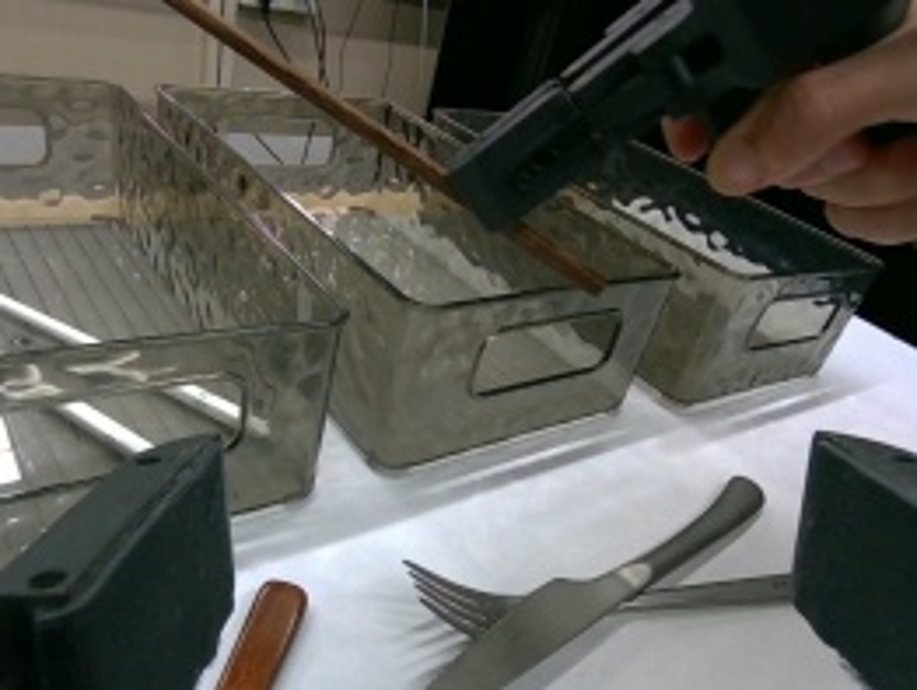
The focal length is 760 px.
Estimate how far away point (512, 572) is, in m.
0.28
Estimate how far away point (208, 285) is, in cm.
33.2
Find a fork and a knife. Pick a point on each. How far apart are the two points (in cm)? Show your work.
Fork: pixel (467, 607), depth: about 25.3 cm
Knife: pixel (565, 604), depth: about 25.4 cm
Gap across the image: about 3.3 cm
Depth gap = 25.4 - 25.3 = 0.1 cm
Distance = sqrt(gap across the image^2 + depth gap^2) = sqrt(3.3^2 + 0.1^2) = 3.3 cm
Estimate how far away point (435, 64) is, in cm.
142.8
